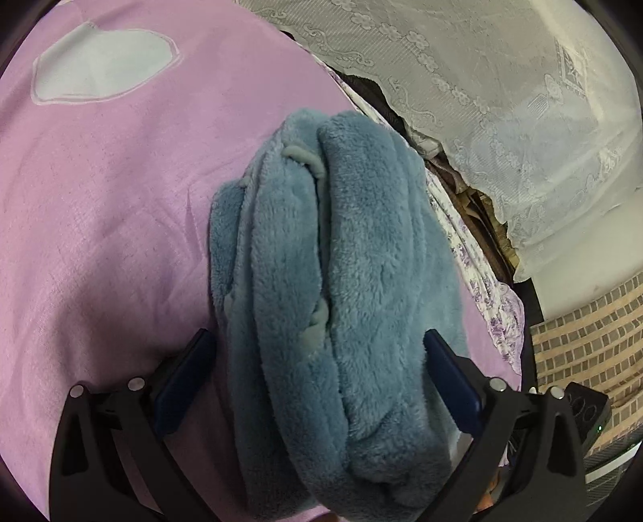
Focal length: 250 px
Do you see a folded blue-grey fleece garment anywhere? yes
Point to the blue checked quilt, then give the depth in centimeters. No blue checked quilt in view, so I can't say.
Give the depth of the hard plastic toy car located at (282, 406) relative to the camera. There isn't a hard plastic toy car in this view.
